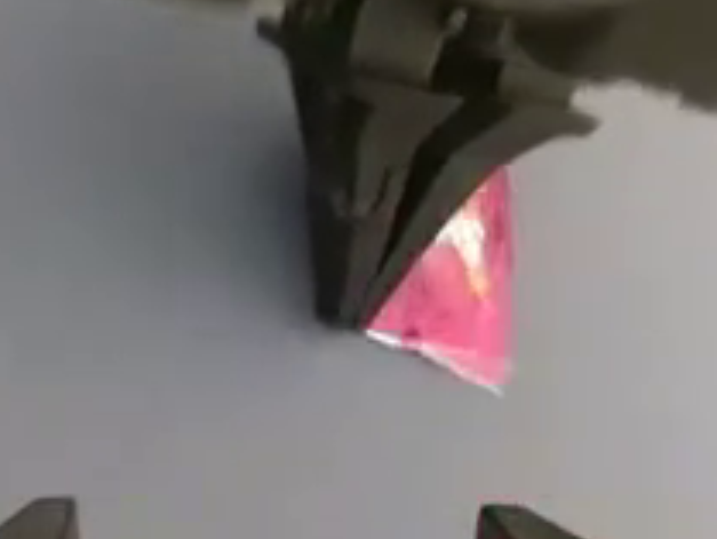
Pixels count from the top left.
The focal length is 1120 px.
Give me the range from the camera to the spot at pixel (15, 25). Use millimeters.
approx. 265 millimeters

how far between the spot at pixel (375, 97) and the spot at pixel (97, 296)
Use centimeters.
approx. 7.8 centimeters

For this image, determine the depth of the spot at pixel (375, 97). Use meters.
approx. 0.253 meters

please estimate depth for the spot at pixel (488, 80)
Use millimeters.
approx. 264 millimeters

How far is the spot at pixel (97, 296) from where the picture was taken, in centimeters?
approx. 25.5 centimeters

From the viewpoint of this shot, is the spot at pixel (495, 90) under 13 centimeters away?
no

